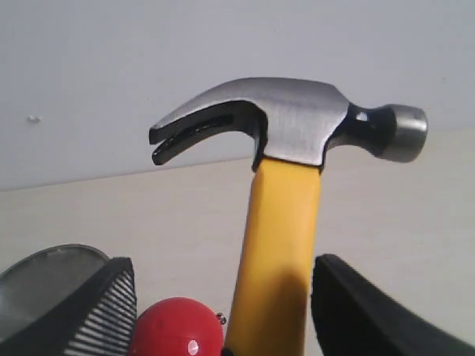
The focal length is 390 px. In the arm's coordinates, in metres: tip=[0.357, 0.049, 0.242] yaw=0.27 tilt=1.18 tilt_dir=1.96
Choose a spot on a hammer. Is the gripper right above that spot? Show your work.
Hammer: pixel (295, 119)
Going straight down, the gripper lands: below the picture
Gap right in the picture: about 0.031 m
Gap up in the picture: about 0.043 m
Picture right, in the arm's axes = (cos(yaw), sin(yaw)) = (cos(0.27), sin(0.27)) = (0.964, 0.267)
Picture up, in the arm's axes = (-sin(yaw), cos(yaw)) = (-0.267, 0.964)
Move = gap right * picture right + gap up * picture up = 0.031 * (0.964, 0.267) + 0.043 * (-0.267, 0.964) = (0.018, 0.050) m
New position = tip + move = (0.357, 0.049) + (0.018, 0.050) = (0.375, 0.099) m
Distance to move = sqrt(0.018^2 + 0.050^2) = 0.053 m
Lined up (within 0.02 m)? 0.053 >= 0.02, so no
